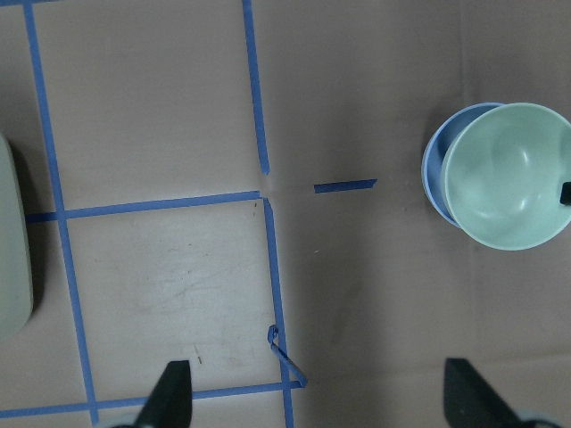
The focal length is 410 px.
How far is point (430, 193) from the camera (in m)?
0.436
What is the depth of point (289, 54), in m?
0.465
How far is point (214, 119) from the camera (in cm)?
47.1
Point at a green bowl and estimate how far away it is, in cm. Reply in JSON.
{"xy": [506, 167], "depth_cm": 46.9}
